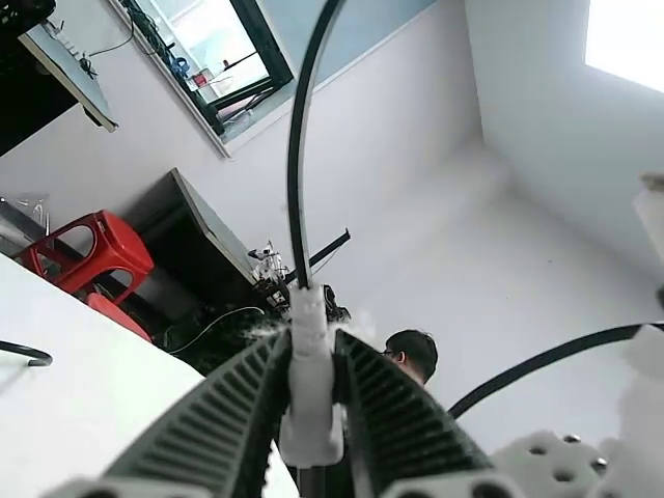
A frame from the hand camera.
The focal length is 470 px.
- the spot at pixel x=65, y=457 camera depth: 0.3 m
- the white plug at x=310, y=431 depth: 0.1 m
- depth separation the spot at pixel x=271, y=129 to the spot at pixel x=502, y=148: 0.7 m
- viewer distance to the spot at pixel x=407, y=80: 2.5 m
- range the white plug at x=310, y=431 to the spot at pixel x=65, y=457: 0.3 m
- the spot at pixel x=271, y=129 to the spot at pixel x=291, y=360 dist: 2.3 m
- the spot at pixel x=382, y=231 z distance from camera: 3.0 m
